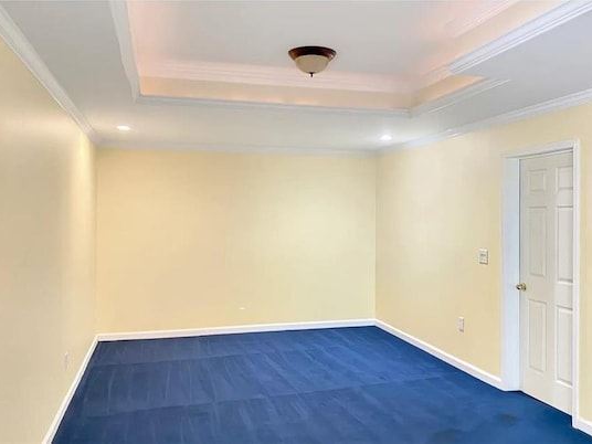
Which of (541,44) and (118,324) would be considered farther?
(118,324)

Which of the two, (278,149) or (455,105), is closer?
(455,105)

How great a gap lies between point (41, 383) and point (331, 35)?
2.76 metres

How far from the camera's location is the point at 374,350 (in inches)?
214

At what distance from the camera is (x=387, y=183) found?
250 inches

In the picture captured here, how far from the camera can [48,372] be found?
321cm

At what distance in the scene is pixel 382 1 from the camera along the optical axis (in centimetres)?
269

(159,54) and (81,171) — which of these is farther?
(81,171)

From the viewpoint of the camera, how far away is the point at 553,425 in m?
3.46

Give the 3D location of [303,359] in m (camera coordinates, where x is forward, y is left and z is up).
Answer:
(5.13, -0.07, -1.40)

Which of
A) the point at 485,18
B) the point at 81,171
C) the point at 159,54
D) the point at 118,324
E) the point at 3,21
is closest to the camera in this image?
the point at 3,21

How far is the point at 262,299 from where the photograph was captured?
6.39 m

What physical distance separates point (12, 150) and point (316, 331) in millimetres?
4546

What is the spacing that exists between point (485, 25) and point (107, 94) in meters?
2.50

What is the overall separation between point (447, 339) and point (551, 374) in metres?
1.24

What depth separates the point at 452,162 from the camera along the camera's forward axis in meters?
4.87

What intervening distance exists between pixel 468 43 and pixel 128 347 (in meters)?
4.60

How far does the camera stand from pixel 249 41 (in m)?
3.35

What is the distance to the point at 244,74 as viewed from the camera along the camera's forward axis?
13.2 feet

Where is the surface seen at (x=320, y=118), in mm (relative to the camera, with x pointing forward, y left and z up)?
(4429, -220, 907)

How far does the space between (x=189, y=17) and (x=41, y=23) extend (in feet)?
3.12

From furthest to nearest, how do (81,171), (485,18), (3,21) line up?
(81,171) > (485,18) > (3,21)

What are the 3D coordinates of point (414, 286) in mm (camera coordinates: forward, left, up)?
(5632, -1337, -727)
